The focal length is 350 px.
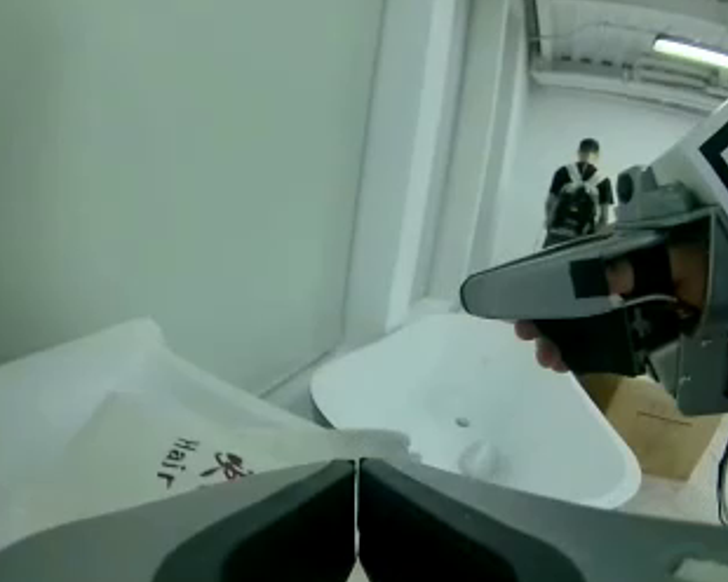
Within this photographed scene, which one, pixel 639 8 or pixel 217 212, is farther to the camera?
pixel 639 8

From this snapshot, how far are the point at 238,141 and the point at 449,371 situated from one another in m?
1.290

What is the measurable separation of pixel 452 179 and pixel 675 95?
3.233 m

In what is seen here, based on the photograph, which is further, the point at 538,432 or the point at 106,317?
the point at 538,432

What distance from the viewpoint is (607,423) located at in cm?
74.0

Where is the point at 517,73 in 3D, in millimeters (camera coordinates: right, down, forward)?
(1318, -1853, 2595)

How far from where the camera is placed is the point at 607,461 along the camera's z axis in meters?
0.641

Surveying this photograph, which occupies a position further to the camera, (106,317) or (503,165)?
(503,165)

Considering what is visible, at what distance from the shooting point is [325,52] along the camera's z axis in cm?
82.8

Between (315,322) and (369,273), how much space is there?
268mm

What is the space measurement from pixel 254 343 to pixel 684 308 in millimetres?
876

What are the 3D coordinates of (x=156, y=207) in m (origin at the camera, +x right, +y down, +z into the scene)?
(-0.358, -0.142, 0.550)

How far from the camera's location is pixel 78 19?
1.090ft

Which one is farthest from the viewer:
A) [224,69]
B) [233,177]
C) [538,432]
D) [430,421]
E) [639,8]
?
[639,8]

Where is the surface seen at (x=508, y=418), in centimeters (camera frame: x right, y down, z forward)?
(58.7, 52.4, 134.7)

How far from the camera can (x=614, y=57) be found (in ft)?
9.841

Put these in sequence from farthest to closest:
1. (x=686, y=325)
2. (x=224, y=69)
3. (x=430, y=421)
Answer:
(x=430, y=421)
(x=224, y=69)
(x=686, y=325)

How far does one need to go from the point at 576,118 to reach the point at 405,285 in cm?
372.6

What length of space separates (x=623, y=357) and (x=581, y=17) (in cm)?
391.5

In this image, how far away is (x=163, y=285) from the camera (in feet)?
1.974

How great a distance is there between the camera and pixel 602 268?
14.8cm

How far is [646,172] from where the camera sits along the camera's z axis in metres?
0.170

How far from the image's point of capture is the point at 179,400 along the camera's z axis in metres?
0.375
